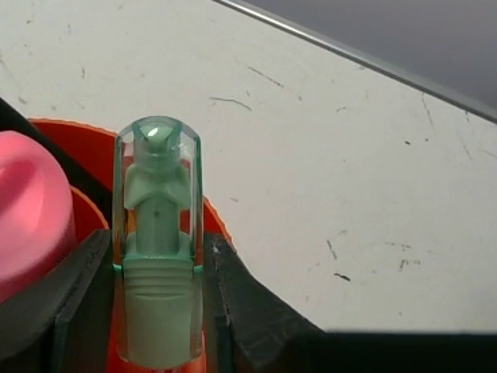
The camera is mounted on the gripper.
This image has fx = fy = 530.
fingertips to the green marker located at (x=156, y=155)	0.036 m
